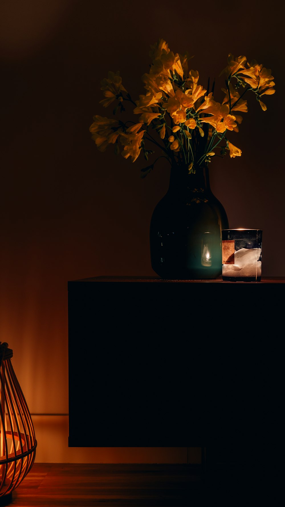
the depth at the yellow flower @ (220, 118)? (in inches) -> About 34.1 inches.
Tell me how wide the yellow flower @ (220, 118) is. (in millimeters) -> About 47 millimeters.
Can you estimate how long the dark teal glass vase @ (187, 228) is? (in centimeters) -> About 19.3 centimeters.
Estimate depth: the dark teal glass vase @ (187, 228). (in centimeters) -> About 89.6 centimeters.
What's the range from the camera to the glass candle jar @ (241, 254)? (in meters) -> About 0.871 meters.
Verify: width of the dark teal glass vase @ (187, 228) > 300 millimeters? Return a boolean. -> False
